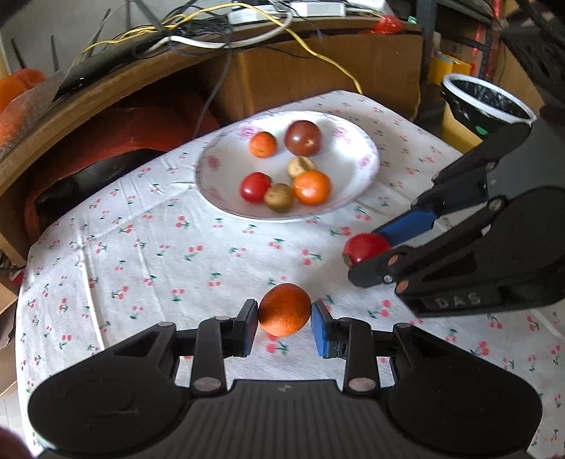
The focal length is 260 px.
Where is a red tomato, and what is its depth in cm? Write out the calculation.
Pixel: (363, 248)
Endpoints: (342, 256), (384, 237)
Apparent span = √((384 − 342)² + (256 − 237)²) = 46 px
Actual span ≈ 3.2 cm
Depth = focal length × actual span / apparent span = 260 × 3.2 / 46 = 18.1 cm
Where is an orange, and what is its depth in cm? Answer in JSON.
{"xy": [285, 310], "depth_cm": 14.4}
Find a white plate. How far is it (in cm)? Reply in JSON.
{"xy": [357, 176], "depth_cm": 23.6}
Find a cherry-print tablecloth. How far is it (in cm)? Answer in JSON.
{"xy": [140, 254], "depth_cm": 22.4}
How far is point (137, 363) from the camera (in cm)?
6.2
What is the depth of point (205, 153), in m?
0.259
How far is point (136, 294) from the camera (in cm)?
19.7
